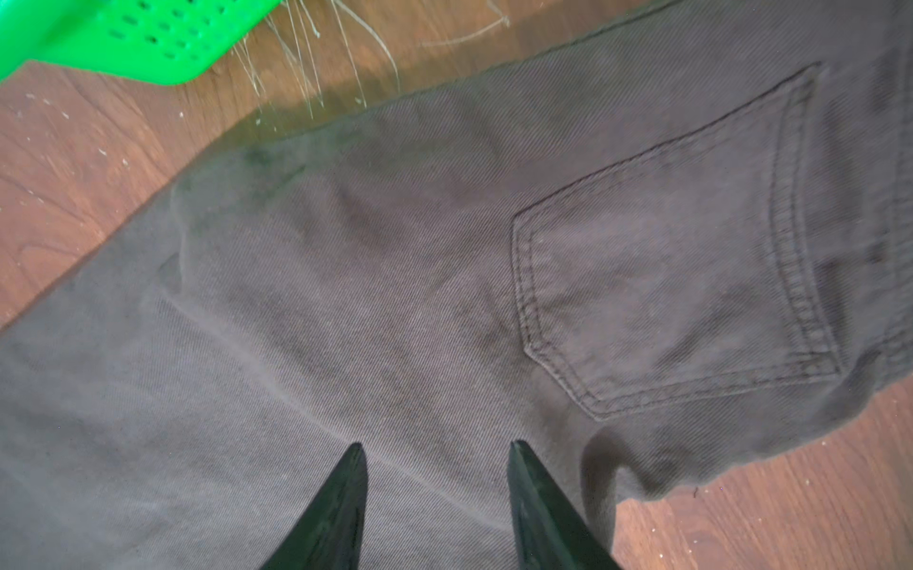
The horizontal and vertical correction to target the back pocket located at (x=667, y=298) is 10.6 cm right and 1.2 cm up.
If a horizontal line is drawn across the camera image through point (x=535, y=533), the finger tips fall above it.
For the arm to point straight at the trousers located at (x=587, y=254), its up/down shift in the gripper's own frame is 3.0 cm up.
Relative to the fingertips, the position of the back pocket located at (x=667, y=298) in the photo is higher.
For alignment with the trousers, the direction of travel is right.
